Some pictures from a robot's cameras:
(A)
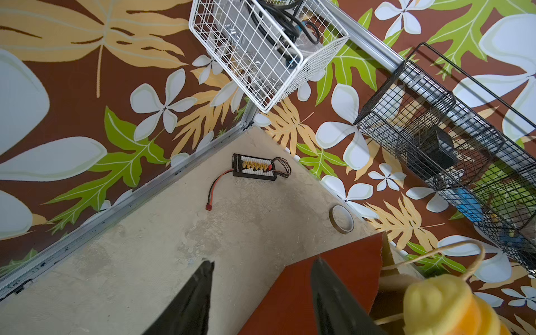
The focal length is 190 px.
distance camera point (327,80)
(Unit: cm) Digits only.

54.1

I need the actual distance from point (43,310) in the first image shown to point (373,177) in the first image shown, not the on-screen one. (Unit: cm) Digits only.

77.2

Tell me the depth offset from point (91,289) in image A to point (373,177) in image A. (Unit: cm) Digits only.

30.1

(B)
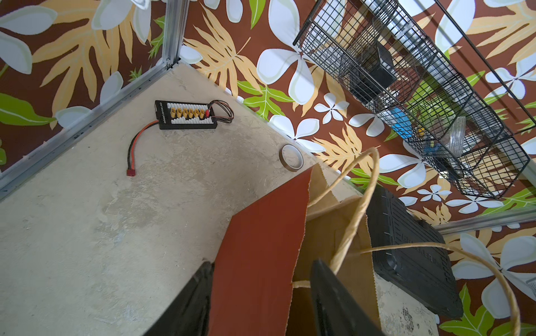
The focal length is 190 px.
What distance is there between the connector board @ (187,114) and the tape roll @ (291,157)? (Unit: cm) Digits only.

32.9

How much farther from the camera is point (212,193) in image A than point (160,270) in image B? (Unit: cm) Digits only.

15.5

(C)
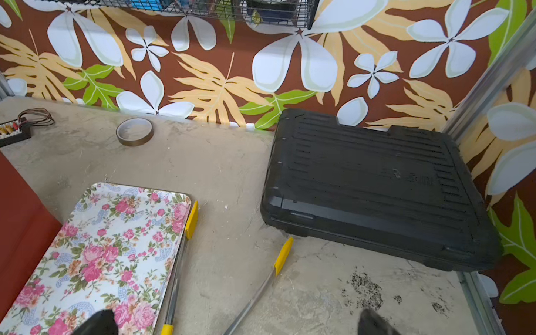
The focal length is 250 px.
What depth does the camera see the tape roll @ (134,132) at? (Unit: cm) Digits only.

58.8

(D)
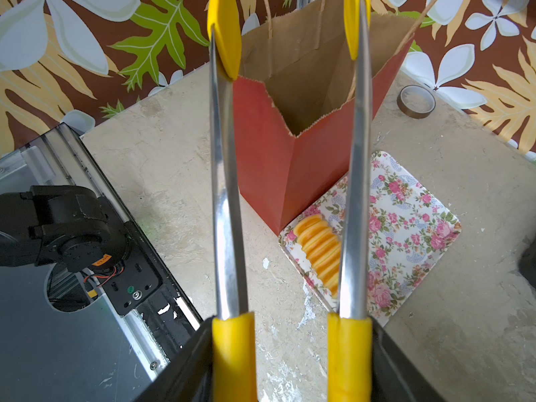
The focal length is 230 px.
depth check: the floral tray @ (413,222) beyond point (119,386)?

Yep.

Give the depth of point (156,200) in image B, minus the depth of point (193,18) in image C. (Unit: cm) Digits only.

-14.6

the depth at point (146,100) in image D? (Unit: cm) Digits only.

54.0

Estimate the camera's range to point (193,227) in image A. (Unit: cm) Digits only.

42.4

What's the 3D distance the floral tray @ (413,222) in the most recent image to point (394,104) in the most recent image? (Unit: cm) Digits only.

28.6

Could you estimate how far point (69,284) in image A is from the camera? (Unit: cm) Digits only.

30.1

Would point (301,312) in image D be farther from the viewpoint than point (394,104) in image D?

Nope.

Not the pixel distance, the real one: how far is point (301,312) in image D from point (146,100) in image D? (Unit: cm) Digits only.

53.4

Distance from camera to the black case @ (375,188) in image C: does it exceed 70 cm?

Nope.

